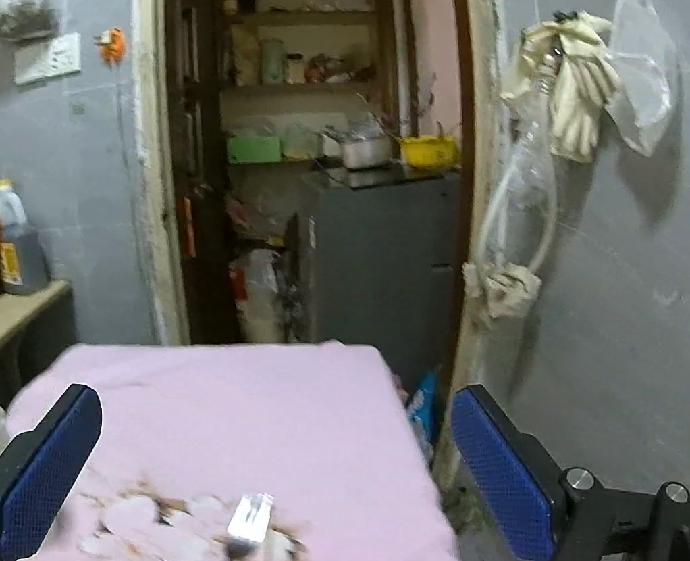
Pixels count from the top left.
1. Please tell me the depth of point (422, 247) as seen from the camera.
The depth is 1.292 meters.
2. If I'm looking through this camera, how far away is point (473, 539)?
Close to 0.994 meters.
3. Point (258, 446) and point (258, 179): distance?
1.788 meters
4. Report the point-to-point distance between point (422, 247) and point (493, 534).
They're about 0.910 meters apart.
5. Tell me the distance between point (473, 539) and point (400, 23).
~2.108 meters
